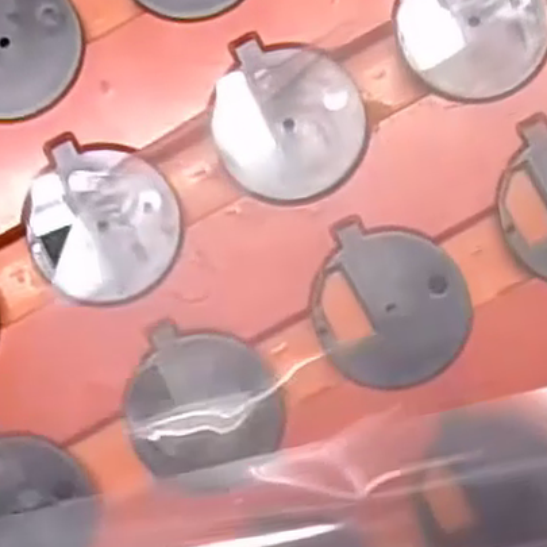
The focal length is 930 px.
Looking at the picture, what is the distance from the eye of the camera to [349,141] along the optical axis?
179mm

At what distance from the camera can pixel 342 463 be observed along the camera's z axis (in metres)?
0.176

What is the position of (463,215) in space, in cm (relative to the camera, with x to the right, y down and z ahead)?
(3.6, -1.1, 17.8)

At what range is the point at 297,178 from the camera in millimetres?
179

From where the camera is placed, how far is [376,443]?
176 mm

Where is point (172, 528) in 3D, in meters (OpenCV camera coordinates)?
(-0.019, 0.049, 0.178)

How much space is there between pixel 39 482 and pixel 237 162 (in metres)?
0.071

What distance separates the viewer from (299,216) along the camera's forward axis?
178 mm

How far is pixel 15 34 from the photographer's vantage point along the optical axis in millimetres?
185

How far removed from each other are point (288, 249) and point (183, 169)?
26 mm

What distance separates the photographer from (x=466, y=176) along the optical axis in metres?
0.178

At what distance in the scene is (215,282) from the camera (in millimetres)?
178

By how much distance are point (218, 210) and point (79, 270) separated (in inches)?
1.14

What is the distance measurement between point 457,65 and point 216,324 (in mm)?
68

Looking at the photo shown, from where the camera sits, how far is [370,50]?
0.184 meters

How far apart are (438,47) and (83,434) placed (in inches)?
3.94

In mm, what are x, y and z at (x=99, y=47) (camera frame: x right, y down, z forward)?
(-34, -44, 185)
